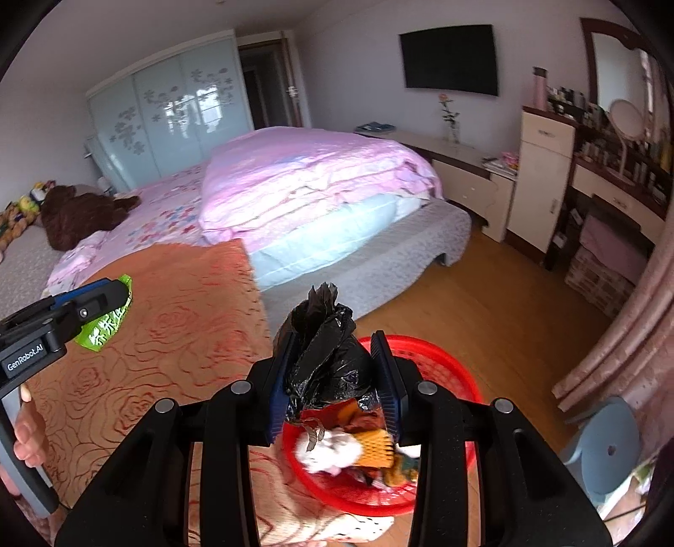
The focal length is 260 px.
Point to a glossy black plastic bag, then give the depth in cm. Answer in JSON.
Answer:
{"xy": [326, 349], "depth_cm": 9.7}

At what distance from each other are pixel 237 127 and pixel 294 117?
89.3cm

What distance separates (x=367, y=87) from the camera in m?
2.197

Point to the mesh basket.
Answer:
[442,366]

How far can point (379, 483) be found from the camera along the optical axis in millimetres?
256

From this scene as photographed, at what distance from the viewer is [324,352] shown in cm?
9.6

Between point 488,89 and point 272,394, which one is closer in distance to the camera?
point 272,394

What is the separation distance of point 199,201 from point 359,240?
0.759 metres

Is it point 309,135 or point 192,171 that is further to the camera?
point 192,171

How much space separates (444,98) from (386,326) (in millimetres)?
1445

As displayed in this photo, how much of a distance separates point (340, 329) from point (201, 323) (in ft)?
0.814

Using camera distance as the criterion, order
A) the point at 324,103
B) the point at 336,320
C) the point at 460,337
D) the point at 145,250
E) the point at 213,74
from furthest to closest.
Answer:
the point at 324,103 → the point at 213,74 → the point at 460,337 → the point at 145,250 → the point at 336,320

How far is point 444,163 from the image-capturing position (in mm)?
1392

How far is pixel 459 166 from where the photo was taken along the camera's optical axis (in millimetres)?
1317

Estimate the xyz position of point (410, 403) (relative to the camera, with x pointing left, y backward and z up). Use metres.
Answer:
(-0.024, -0.073, -0.040)

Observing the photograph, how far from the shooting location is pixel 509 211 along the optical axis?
114.4 centimetres

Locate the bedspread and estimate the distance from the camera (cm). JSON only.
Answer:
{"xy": [169, 337], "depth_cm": 27.4}

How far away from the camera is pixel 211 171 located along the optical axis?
3.299 feet

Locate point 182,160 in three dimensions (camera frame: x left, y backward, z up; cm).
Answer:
(211.6, -289.4, 163.0)

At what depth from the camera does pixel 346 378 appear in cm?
9.3
